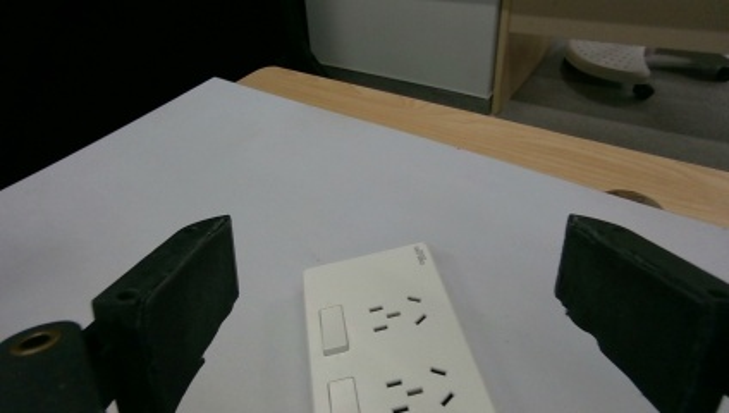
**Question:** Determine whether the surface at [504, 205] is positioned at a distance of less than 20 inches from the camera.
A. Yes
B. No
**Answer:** A

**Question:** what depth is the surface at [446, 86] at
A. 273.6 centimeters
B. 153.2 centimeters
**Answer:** B

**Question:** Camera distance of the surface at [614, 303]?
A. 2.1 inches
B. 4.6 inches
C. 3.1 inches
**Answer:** C

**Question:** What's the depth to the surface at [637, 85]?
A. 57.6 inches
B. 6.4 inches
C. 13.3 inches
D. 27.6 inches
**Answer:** A

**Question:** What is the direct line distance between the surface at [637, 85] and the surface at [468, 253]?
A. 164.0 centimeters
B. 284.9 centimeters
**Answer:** A

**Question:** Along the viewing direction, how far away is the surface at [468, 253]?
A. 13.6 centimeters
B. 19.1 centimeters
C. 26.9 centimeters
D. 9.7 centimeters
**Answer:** C

